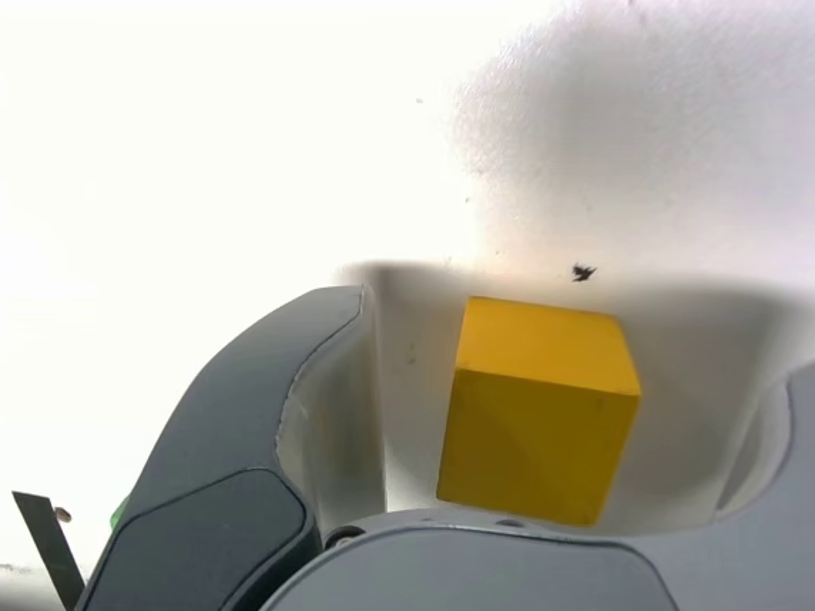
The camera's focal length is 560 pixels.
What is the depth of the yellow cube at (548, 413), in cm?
12.2
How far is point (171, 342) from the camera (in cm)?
18.9
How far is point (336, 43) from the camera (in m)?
0.13
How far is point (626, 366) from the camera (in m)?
0.13
